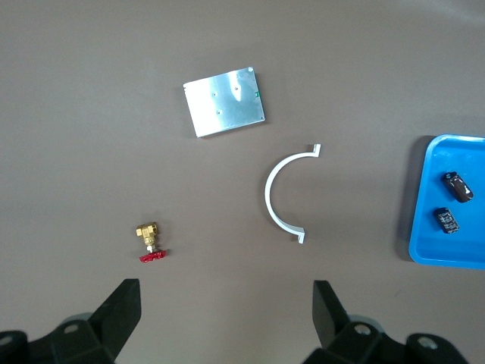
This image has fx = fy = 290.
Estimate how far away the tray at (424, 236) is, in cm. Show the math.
Actual span ≈ 26.3 cm
Opposite edges: (445, 266), (455, 135)
Span in pixels = √((455 - 445)² + (266 - 135)²) = 131 px
Distance = focal length × actual span / span in pixels = 290 × 26.3 / 131 = 58.2 cm
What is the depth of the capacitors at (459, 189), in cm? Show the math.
Actual span ≈ 6.6 cm
Opposite edges: (447, 173), (468, 201)
Span in pixels = √((468 - 447)² + (201 - 173)²) = 35 px
Distance = focal length × actual span / span in pixels = 290 × 6.6 / 35 = 54.7 cm
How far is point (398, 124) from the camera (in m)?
0.581
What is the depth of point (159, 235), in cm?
60.8
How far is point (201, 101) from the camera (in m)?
0.532
